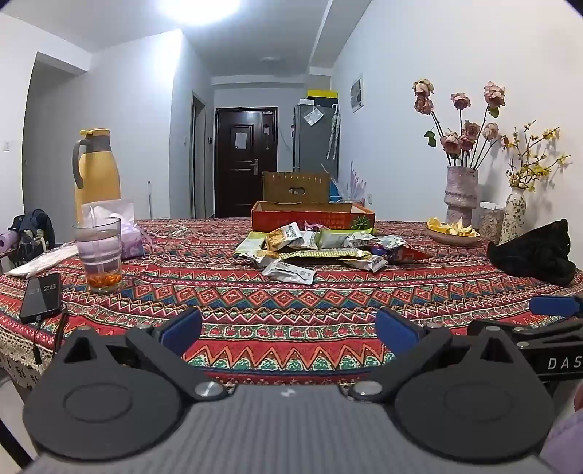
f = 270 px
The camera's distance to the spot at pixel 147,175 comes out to 9.0 feet.
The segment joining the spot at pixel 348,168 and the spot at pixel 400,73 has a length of 4.8 feet.
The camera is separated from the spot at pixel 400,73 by 4.7 feet.
